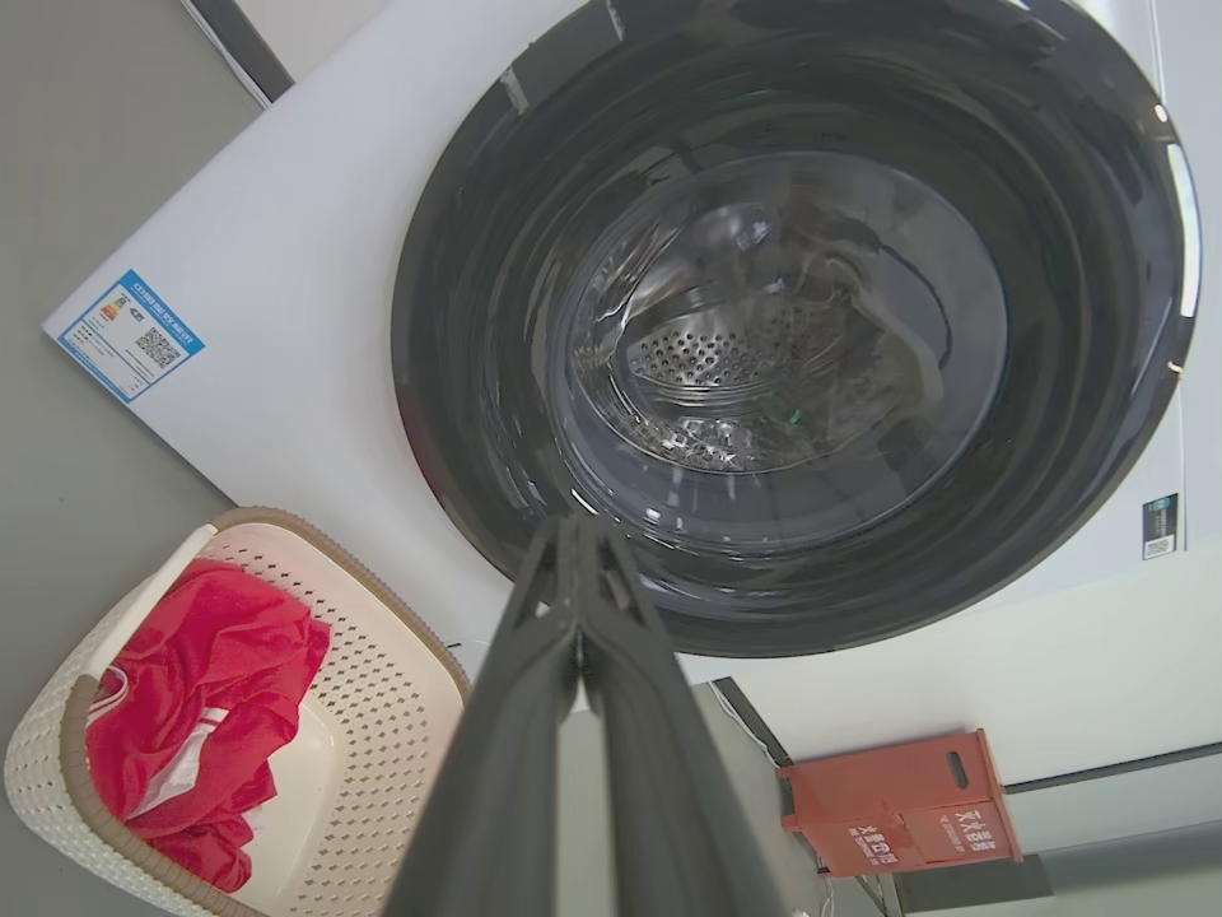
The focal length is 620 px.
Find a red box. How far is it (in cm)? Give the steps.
Position in the image: (896, 806)
Endpoints: (796, 832), (1002, 794)
Size in the image = sqrt((1002 - 796)**2 + (832 - 794)**2) = 209 px
Real size ~ 48.0 cm
Distance = focal length * real size / size in the image = 620 * 48.0 / 209 = 142.4 cm
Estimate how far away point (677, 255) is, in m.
0.393
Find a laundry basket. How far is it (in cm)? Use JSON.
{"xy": [353, 772], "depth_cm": 53.8}
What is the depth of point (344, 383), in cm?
45.6
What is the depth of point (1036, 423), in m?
0.387
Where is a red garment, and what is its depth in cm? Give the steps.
Position in the image: (228, 645)
Endpoints: (128, 692), (282, 745)
Size in the image = sqrt((282 - 128)**2 + (745 - 692)**2) = 163 px
Real size ~ 10.7 cm
Distance = focal length * real size / size in the image = 620 * 10.7 / 163 = 40.7 cm
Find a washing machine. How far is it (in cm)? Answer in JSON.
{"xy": [857, 288], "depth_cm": 39.3}
